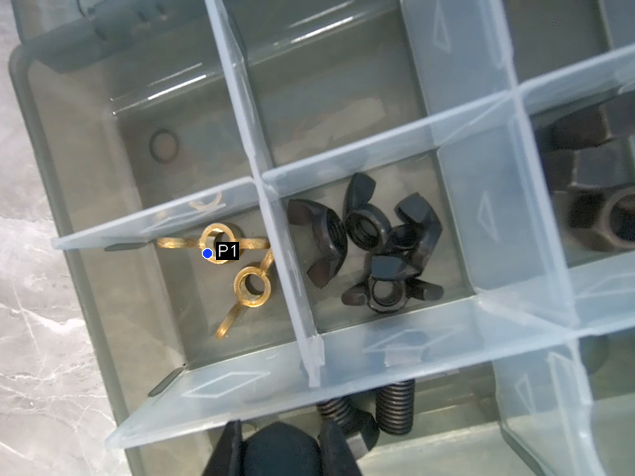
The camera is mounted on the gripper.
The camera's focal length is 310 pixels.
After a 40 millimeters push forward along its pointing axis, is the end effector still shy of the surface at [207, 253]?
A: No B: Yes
B
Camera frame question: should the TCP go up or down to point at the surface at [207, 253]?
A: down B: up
B
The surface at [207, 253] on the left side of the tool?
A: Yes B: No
A
